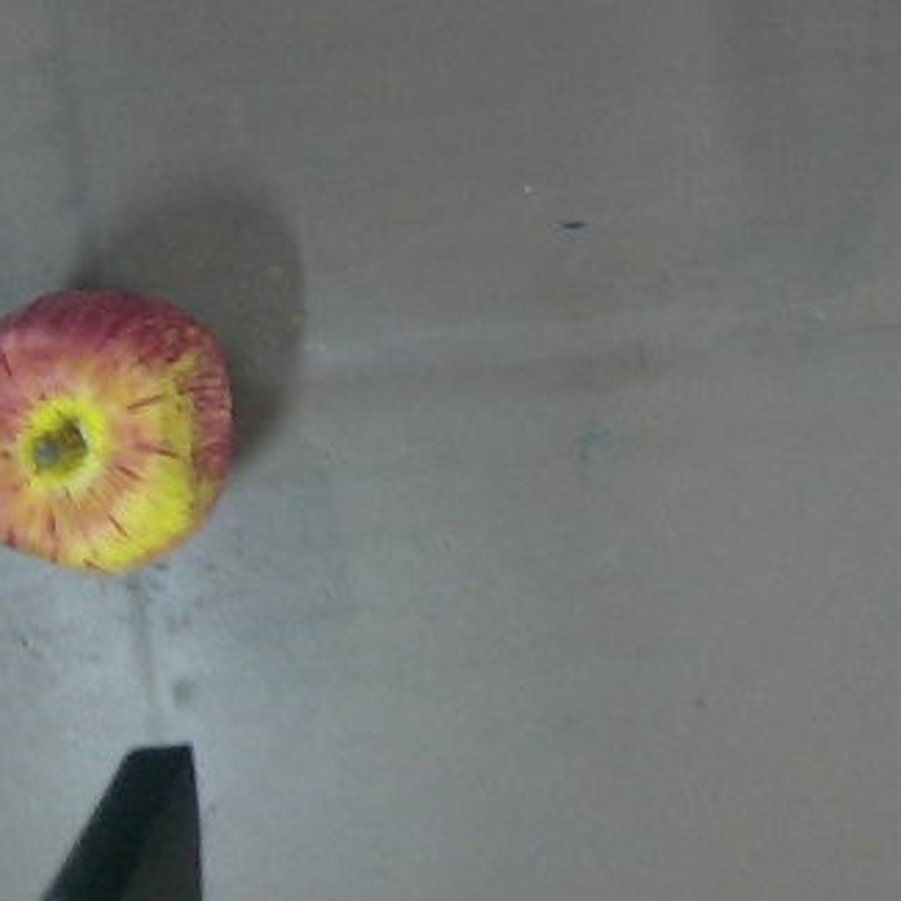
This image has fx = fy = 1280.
Which way, and how far, should the hand shift sideways to be centered on the apple?
11.0 centimeters to the left
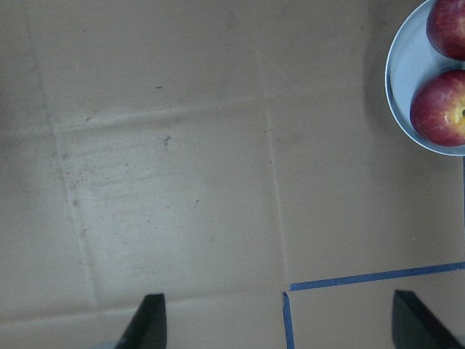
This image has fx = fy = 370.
Which way, and how far, should the hand shift sideways to be centered on the apple @ 453,108?
18.7 centimeters to the right
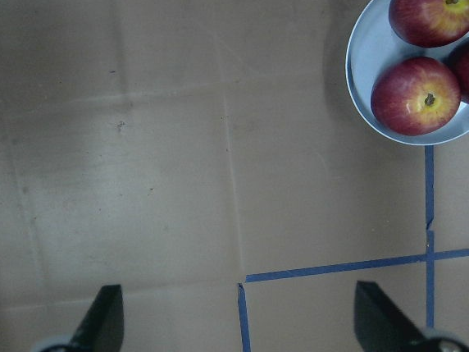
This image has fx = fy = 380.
Which way, and how far, should the hand shift sideways to be centered on the apple @ 415,98?
18.4 centimeters to the right
